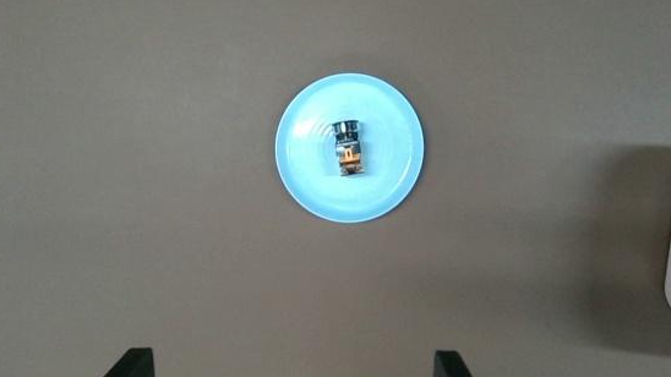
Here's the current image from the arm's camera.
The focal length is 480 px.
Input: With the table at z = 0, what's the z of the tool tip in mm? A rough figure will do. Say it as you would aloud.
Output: four hundred fifty-eight millimetres
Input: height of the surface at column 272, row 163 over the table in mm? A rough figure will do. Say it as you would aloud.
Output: zero millimetres
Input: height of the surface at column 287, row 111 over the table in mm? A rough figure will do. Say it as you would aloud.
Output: seventeen millimetres
